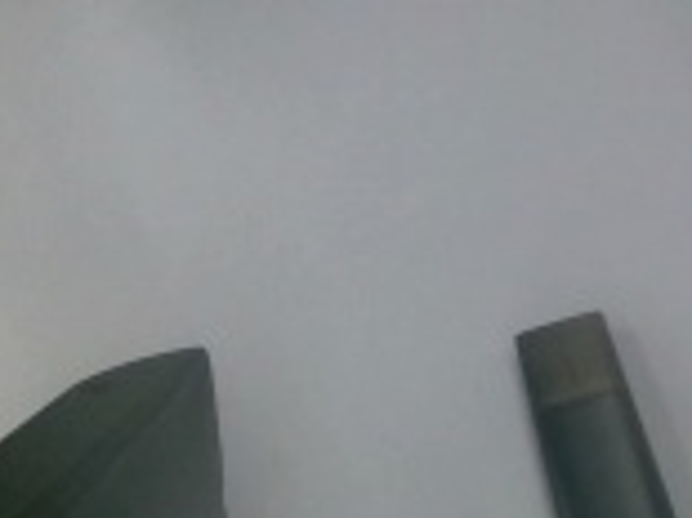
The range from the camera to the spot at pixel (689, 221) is 6.7 inches.
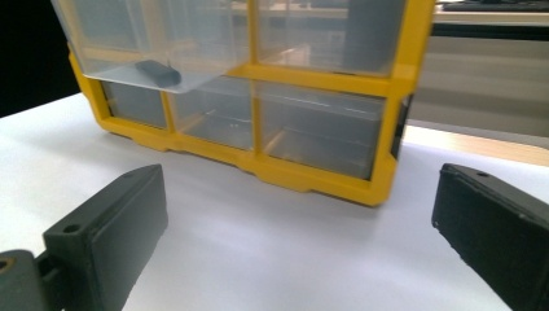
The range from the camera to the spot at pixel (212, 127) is 12.7 inches.
